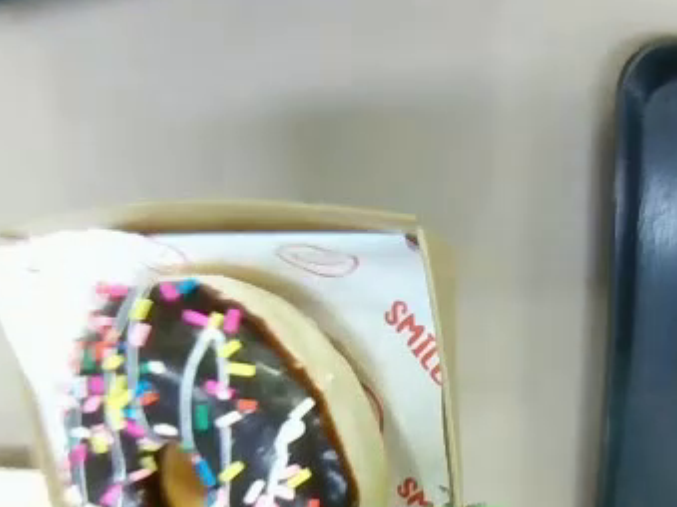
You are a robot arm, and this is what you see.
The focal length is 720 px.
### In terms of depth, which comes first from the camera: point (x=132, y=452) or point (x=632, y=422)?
point (x=132, y=452)

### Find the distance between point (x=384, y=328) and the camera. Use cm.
15.0

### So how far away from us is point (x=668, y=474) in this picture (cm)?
35.6

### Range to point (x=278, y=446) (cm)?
15.1

